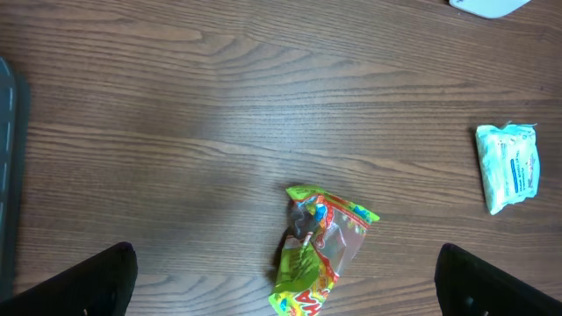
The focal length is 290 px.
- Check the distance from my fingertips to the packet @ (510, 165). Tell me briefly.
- The fingertips are 42.9 cm from the packet @ (510, 165).
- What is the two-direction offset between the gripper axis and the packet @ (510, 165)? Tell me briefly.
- Go 31.3 cm right and 10.6 cm down.
